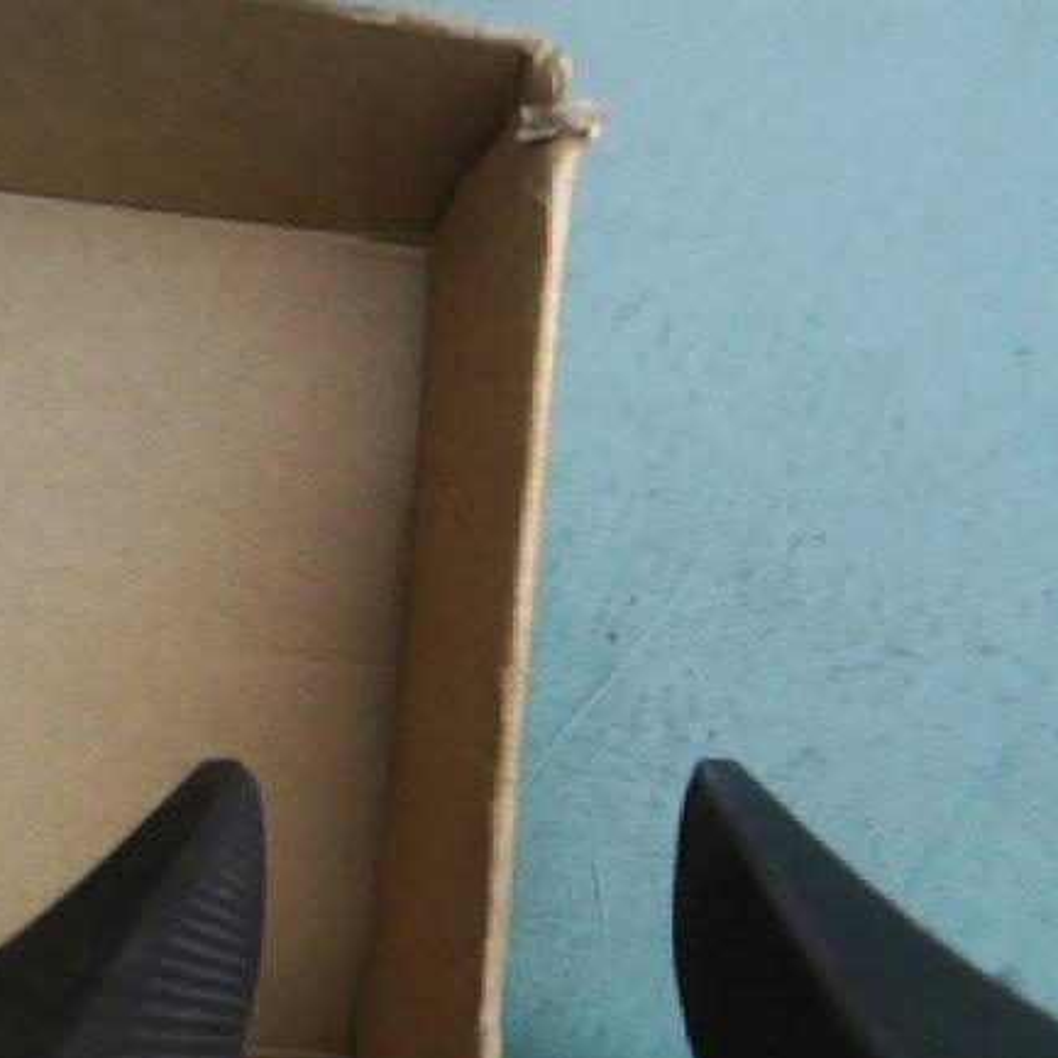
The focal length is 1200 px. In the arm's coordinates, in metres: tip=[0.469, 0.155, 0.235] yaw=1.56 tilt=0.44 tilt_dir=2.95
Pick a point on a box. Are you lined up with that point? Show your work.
Box: at (116, 331)
Where the gripper would land: (405, 731)
Offset right in the picture ≈ -0.061 m
Offset up in the picture ≈ 0.080 m
Picture right, in the arm's axes = (cos(yaw), sin(yaw)) = (cos(1.56), sin(1.56)) = (0.011, 1.000)
Picture up, in the arm's axes = (-sin(yaw), cos(yaw)) = (-1.000, 0.011)
Move = offset right × picture right + offset up × picture up = -0.061 × (0.011, 1.000) + 0.080 × (-1.000, 0.011) = (-0.081, -0.060) m
New position = tip + move = (0.469, 0.155) + (-0.081, -0.060) = (0.388, 0.095) m
Length of the move = √((-0.081)² + (-0.060)²) = 0.101 m
Lined up (within 0.02 m)? 0.101 ≥ 0.02, so no
